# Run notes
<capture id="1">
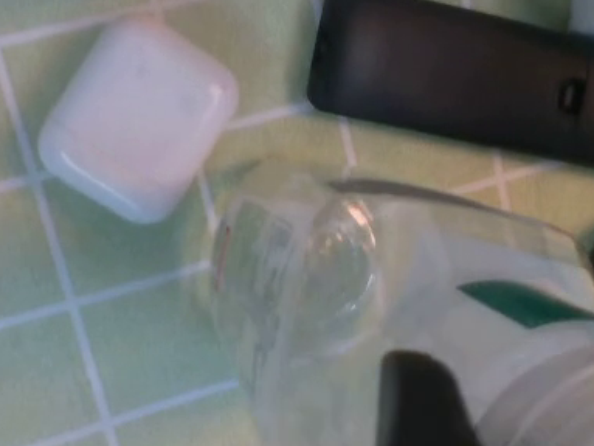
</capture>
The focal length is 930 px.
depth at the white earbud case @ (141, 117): 26.0 centimeters
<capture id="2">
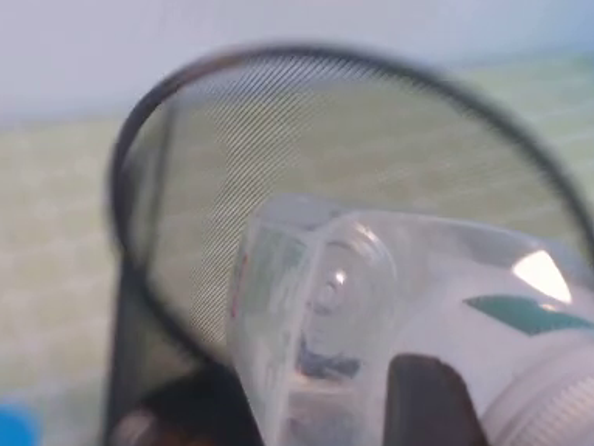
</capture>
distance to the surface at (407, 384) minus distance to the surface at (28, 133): -66.8 centimeters
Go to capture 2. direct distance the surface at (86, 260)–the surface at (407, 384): 61.4 centimeters
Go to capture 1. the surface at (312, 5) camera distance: 28.7 centimeters
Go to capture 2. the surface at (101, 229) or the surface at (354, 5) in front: the surface at (101, 229)
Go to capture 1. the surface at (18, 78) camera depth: 27.0 centimeters
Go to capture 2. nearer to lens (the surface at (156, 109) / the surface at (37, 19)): the surface at (156, 109)
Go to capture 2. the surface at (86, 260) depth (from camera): 69.3 centimeters
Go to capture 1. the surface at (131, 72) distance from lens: 25.8 centimeters
